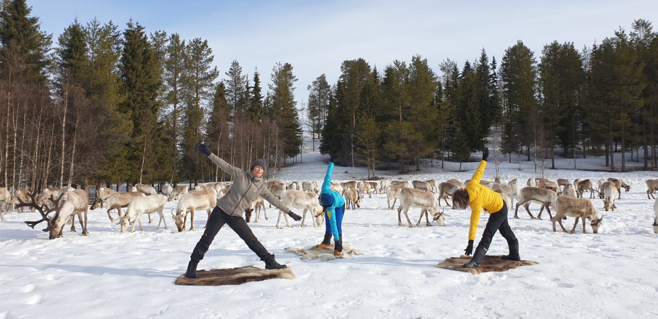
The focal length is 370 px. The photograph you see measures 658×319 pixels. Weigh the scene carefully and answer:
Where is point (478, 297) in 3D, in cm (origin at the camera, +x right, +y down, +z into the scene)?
(200, 185, 498)

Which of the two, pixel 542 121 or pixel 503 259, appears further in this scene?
pixel 542 121

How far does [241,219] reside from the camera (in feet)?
19.9

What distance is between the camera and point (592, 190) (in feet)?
83.2

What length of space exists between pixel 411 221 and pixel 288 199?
4.94 m

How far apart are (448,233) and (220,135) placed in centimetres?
3278

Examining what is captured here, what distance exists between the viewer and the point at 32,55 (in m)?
29.0

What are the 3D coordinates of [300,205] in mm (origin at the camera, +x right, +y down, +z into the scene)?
(-1040, 1666, 13506)

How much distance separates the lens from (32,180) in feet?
75.5

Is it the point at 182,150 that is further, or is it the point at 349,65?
the point at 349,65

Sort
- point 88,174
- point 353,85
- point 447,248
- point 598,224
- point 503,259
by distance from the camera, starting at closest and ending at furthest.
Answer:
point 503,259 < point 447,248 < point 598,224 < point 88,174 < point 353,85

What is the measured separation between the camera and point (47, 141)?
26.1 metres

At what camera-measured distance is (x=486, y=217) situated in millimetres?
15043

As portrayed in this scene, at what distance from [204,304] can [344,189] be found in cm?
1652

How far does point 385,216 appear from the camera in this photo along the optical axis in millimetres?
15730

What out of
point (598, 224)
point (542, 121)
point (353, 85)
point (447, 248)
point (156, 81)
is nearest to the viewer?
point (447, 248)

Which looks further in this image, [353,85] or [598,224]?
[353,85]

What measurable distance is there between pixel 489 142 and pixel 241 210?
187 feet

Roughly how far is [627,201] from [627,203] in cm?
93

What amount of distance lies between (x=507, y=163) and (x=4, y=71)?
5027cm

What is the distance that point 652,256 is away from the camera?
7357 mm

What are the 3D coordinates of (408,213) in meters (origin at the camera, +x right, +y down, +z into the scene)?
(3.70, 2.50, 17.39)

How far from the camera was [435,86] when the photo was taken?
157 ft
